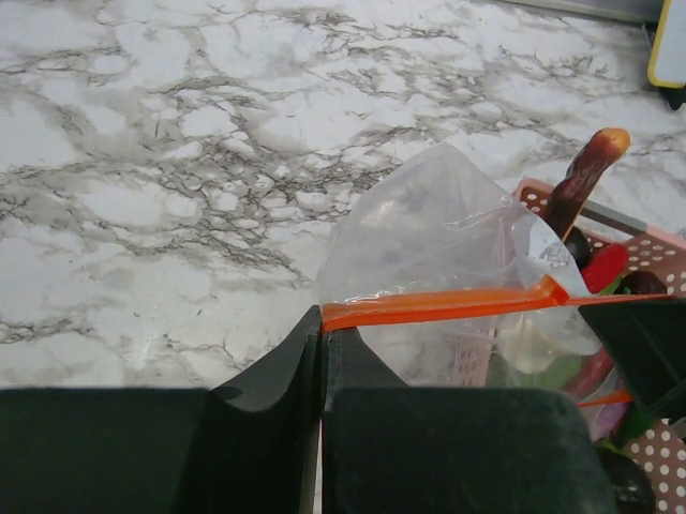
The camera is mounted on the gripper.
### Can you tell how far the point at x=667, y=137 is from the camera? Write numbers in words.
Twenty-three inches

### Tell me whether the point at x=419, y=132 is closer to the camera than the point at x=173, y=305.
No

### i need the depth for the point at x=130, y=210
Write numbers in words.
Sixteen inches

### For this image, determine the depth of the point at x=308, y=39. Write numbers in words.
Twenty inches

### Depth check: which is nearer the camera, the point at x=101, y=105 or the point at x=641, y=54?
The point at x=101, y=105

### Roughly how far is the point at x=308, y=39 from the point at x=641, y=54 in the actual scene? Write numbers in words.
Twenty inches

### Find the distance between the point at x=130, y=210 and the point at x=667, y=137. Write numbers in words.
Twenty-seven inches

